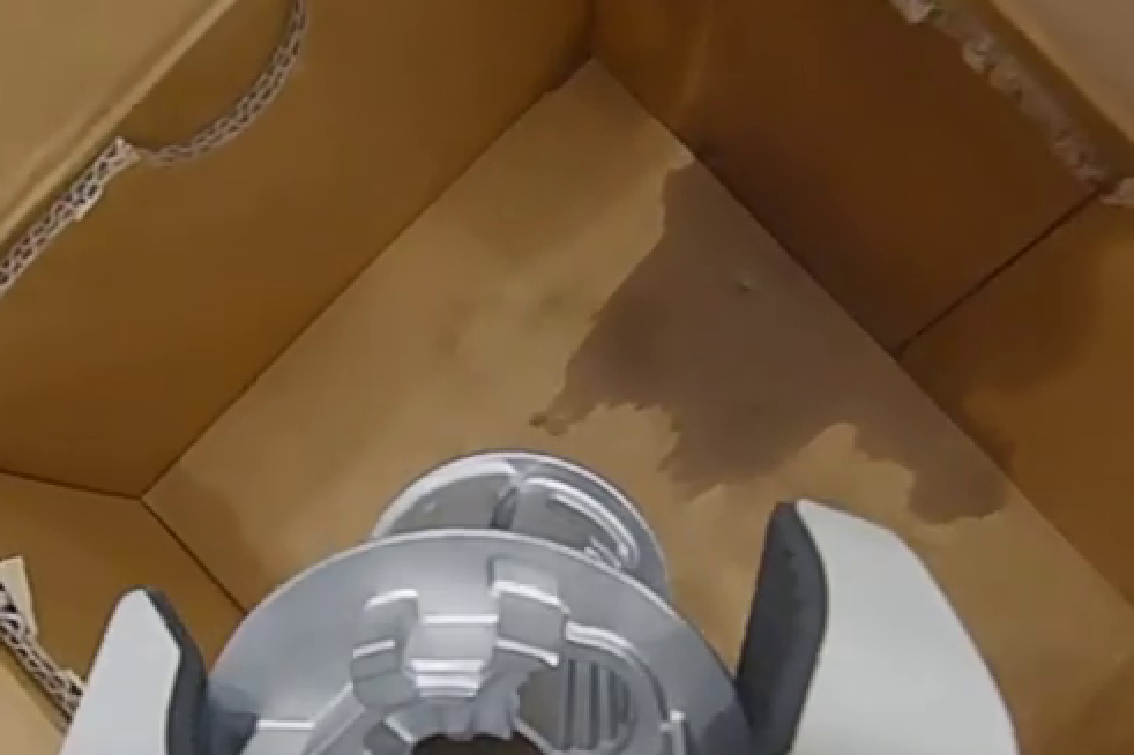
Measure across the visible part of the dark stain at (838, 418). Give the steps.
True size ≈ 14.7 cm
Opposite edges: (611, 295), (999, 506)
Size in pixels = √((999 - 611)² + (506 - 295)²) = 442 px
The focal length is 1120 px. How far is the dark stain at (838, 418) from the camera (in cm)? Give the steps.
Distance from the camera = focal length · true size / size in pixels = 1120 · 14.7 / 442 = 37.2 cm
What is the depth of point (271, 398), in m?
0.384
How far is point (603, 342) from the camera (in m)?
0.375
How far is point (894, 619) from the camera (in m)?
0.103
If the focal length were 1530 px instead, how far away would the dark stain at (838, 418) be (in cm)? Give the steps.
Distance from the camera = focal length · true size / size in pixels = 1530 · 14.7 / 442 = 50.9 cm
